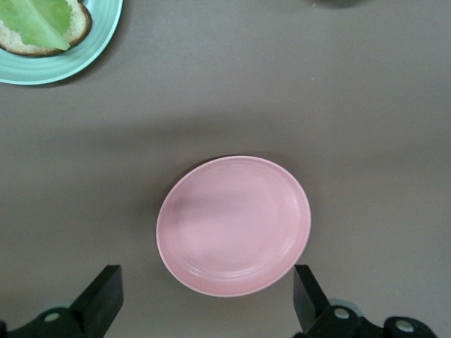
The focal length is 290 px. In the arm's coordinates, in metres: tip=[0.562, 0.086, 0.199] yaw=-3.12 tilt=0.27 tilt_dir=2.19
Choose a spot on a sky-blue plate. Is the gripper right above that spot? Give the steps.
Sky-blue plate: at (5, 67)
Spot straight below the gripper: (192, 161)
Offset right in the image ≈ -0.182 m
Offset up in the image ≈ 0.116 m
Image right, in the arm's axes = (cos(yaw), sin(yaw)) = (cos(-3.12), sin(-3.12)) = (-1.000, -0.022)
Image up, in the arm's axes = (-sin(yaw), cos(yaw)) = (0.022, -1.000)
Move = offset right × image right + offset up × image up = -0.182 × (-1.000, -0.022) + 0.116 × (0.022, -1.000) = (0.185, -0.112) m
Goal = tip + move = (0.562, 0.086) + (0.185, -0.112) = (0.747, -0.026) m
Distance to move = √(0.185² + (-0.112)²) = 0.216 m
Lined up (within 0.02 m)? 0.216 ≥ 0.02, so no
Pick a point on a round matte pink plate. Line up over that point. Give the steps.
Round matte pink plate: at (234, 225)
Spot straight below the gripper: (192, 161)
Offset right in the image ≈ 0.050 m
Offset up in the image ≈ -0.092 m
Image right, in the arm's axes = (cos(yaw), sin(yaw)) = (cos(-3.12), sin(-3.12)) = (-1.000, -0.022)
Image up, in the arm's axes = (-sin(yaw), cos(yaw)) = (0.022, -1.000)
Move = offset right × image right + offset up × image up = 0.050 × (-1.000, -0.022) + (-0.092) × (0.022, -1.000) = (-0.052, 0.091) m
Goal = tip + move = (0.562, 0.086) + (-0.052, 0.091) = (0.510, 0.177) m
Distance to move = √((-0.052)² + 0.091²) = 0.105 m
Already lined up (within 0.02 m)? 0.105 ≥ 0.02, so no
